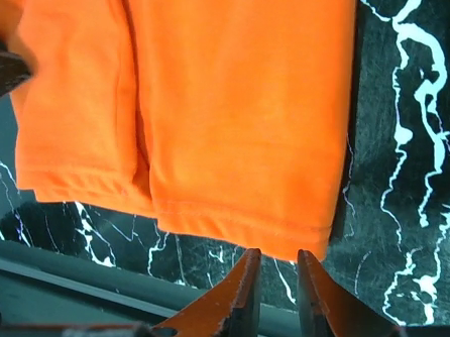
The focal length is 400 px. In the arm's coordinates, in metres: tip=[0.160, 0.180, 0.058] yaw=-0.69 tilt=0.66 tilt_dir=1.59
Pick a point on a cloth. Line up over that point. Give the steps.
Cloth: pixel (185, 100)
Spot straight below the gripper: (317, 221)
Gap right in the picture ≈ -0.069 m
Gap up in the picture ≈ 0.052 m
Picture right, in the arm's axes = (cos(yaw), sin(yaw)) = (cos(-0.69), sin(-0.69)) = (0.771, -0.637)
Picture up, in the arm's axes = (-sin(yaw), cos(yaw)) = (0.637, 0.771)
Move = gap right × picture right + gap up × picture up = -0.069 × (0.771, -0.637) + 0.052 × (0.637, 0.771) = (-0.020, 0.084) m
Goal = tip + move = (0.160, 0.180) + (-0.020, 0.084) = (0.140, 0.264) m
Distance to move = √((-0.020)² + 0.084²) = 0.086 m
Already lined up (within 0.02 m)? 0.086 ≥ 0.02, so no
